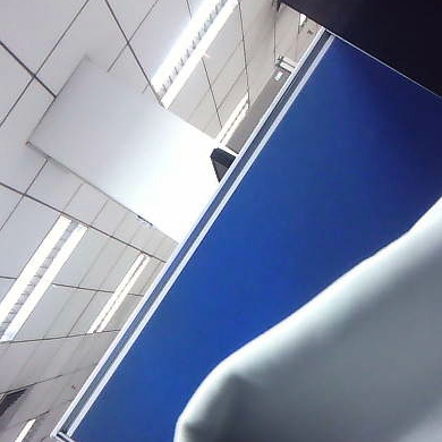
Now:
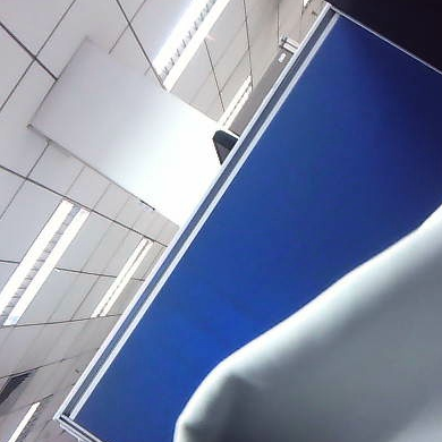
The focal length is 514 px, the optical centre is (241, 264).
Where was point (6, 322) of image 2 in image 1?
[2, 338]
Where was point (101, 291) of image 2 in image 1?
[98, 307]
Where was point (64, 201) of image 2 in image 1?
[61, 217]
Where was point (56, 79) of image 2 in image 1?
[55, 97]
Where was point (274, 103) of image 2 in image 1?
[271, 122]
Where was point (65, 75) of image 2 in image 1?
[64, 93]
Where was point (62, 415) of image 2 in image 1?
[59, 432]
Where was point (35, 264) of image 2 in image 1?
[32, 280]
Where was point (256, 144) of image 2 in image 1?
[255, 160]
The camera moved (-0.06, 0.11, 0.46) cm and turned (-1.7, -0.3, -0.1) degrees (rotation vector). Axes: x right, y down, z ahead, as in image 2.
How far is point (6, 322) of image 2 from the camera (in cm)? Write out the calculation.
Match in image 1: (2, 338)
Lens distortion: small
Without the rotation = (2, 338) rotated by (1.7, 0.3, 0.1) degrees = (6, 322)
Shift in x = 6 - 6 = 0 px, too small to triangulate
Estimated depth ~ 302.5 cm
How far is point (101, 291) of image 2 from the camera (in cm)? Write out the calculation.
Match in image 1: (98, 307)
Lens distortion: small
Without the rotation = (98, 307) rotated by (1.7, 0.3, 0.1) degrees = (101, 291)
Shift in x = 101 - 101 = 0 px, too small to triangulate
Estimated depth ~ 406.4 cm
